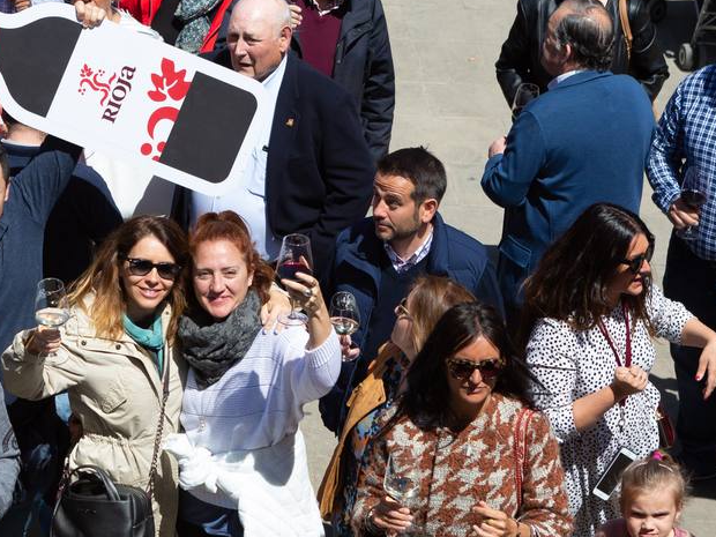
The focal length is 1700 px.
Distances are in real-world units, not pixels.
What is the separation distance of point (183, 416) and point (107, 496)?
334 millimetres

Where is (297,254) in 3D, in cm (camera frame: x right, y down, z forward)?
(-18, -4, 497)

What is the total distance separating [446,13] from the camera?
11076 millimetres

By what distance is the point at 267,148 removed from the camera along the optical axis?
20.2 feet

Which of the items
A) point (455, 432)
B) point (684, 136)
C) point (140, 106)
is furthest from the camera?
point (684, 136)

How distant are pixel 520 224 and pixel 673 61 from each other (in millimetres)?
4298

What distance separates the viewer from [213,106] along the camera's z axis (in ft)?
18.5

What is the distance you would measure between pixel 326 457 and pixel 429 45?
13.8 feet

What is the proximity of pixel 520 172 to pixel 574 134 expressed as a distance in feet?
0.79

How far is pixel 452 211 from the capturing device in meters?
8.99

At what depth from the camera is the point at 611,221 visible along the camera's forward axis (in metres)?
5.35

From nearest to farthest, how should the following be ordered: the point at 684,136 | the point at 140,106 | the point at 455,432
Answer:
the point at 455,432, the point at 140,106, the point at 684,136

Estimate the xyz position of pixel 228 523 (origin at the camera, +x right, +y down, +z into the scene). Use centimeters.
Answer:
(-39, 77, 514)

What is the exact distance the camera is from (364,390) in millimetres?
5177

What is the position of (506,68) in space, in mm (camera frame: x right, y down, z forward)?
(630, -854, 7406)

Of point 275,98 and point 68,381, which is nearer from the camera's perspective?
point 68,381

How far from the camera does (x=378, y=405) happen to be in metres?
5.06

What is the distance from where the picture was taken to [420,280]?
5.08 m

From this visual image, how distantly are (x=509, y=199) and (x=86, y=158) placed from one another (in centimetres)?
163

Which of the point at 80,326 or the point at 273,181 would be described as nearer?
the point at 80,326

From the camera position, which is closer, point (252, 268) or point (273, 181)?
point (252, 268)

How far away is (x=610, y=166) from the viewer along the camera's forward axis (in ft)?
21.0

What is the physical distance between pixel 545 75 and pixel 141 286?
9.37ft
